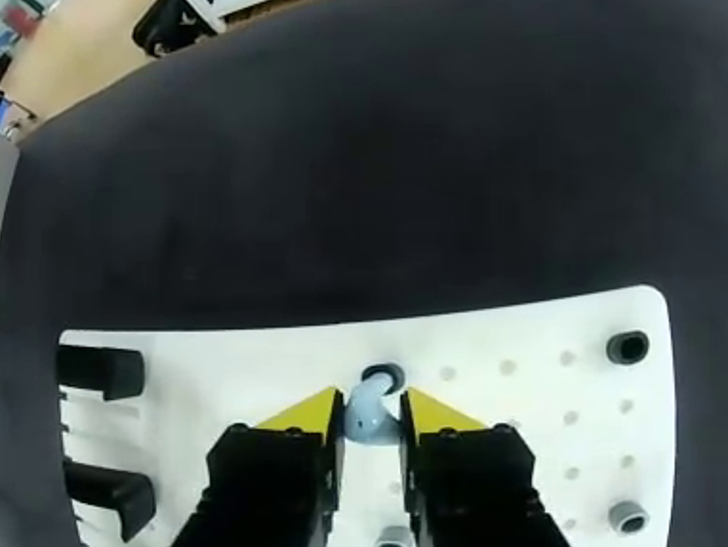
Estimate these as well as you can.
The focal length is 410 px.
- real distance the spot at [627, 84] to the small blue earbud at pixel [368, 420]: 16.6 cm
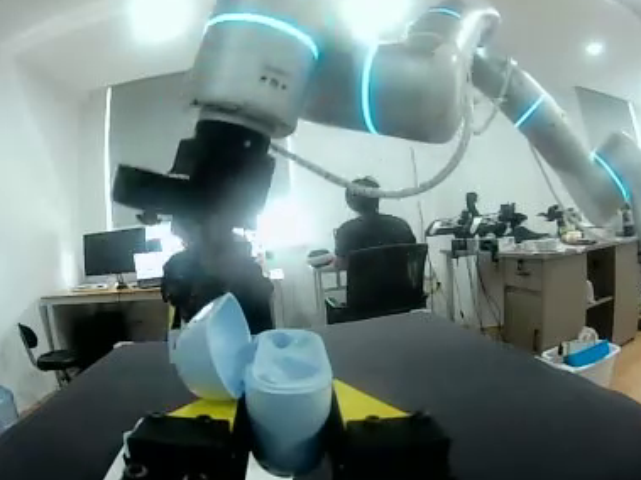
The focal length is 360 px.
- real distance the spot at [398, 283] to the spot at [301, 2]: 163.0 cm
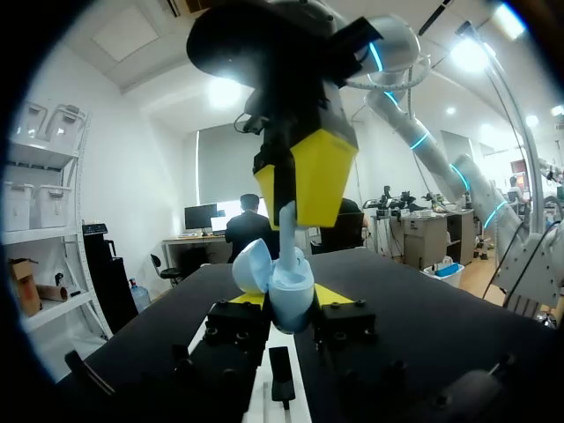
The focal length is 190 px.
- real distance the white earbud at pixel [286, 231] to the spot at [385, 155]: 333.5 cm
